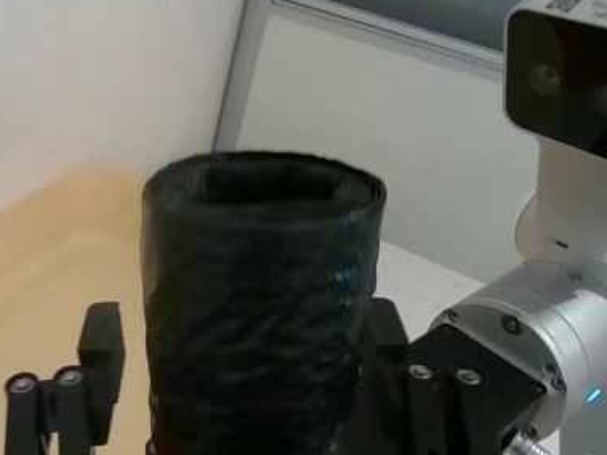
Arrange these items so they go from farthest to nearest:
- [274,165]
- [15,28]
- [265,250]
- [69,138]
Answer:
[69,138]
[15,28]
[274,165]
[265,250]

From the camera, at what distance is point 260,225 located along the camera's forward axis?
0.11 meters

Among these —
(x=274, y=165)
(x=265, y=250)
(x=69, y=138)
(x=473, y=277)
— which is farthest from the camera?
(x=473, y=277)

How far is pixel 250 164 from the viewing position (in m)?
0.14

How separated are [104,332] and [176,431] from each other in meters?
0.04

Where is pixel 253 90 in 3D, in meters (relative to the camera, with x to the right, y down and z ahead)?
(-0.076, -0.203, 0.952)

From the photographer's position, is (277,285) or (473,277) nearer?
(277,285)

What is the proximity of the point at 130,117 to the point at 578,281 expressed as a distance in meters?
0.57

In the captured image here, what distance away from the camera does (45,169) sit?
1.913 feet

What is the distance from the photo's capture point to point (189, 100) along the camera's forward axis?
84.8 centimetres

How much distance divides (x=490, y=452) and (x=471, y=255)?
0.87 m

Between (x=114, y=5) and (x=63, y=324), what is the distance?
0.30 m

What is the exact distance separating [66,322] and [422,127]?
57.5 cm

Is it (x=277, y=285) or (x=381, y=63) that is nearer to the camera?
(x=277, y=285)

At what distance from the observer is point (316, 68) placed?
3.031 ft

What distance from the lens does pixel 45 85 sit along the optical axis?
1.742 ft

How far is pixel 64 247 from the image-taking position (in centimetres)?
65.3

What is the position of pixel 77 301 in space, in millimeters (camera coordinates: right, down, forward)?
(-224, 73, 600)

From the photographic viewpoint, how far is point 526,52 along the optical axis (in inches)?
7.22

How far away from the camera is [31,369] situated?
0.50 meters

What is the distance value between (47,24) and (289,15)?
0.46 meters

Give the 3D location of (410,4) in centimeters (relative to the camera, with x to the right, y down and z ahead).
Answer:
(17.6, -37.4, 111.0)

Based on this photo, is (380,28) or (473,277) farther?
(473,277)
